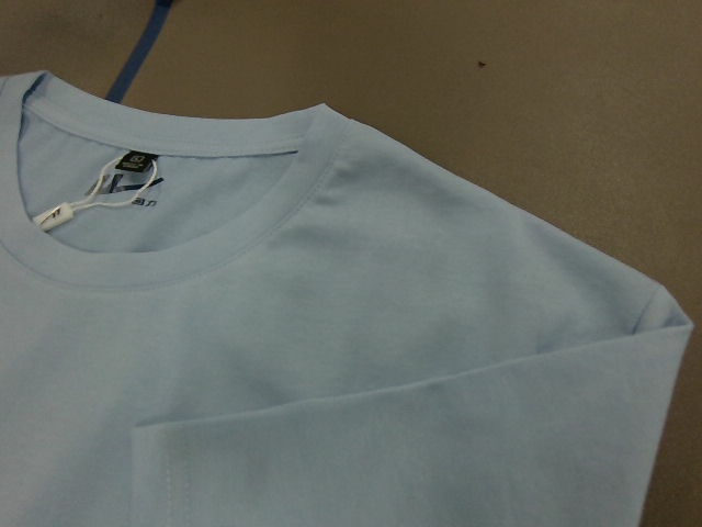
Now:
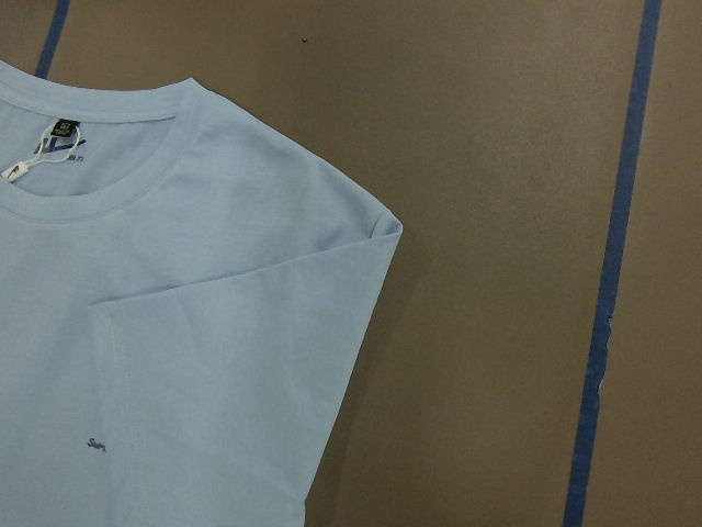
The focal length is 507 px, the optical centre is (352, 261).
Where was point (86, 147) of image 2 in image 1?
[162, 188]
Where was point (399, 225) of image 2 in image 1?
[683, 315]
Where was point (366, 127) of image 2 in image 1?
[589, 171]
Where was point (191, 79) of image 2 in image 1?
[323, 105]
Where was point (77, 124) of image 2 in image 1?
[154, 158]
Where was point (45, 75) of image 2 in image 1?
[120, 98]
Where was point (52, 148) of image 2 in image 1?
[112, 189]
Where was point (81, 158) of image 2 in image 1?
[153, 202]
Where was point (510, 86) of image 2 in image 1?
out of view
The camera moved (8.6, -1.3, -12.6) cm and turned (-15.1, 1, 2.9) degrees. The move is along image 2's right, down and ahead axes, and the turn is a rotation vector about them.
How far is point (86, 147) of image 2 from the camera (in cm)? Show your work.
Match in image 1: (162, 188)
Lens distortion: small
Corrected for the turn = (162, 188) rotated by (15.1, -1, -2.9) degrees = (130, 53)
Shift in y = 53 - 147 = -94 px
Pixels from centre = 53 - 261 = -208 px
Depth = (focal length * move down - pixels from centre * move ahead) / shift = (507 * (-1.3) - (-208) * (-12.6)) / (-94) = (-659.1 - 2620.8) / (-94) = -3279.9 / (-94) = 34.9 cm
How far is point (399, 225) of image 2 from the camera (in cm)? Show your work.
Match in image 1: (683, 315)
Lens distortion: small
Corrected for the turn = (683, 315) rotated by (15.1, -1, -2.9) degrees = (673, 164)
Shift in x = 673 - 399 = 274 px
Pixels from centre = 673 - 352 = 321 px
Depth = (focal length * move right - pixels from centre * move ahead) / shift = (507 * 8.6 - 321 * (-12.6)) / 274 = (4360.2 - (-4044.6)) / 274 = 8404.8 / 274 = 30.7 cm
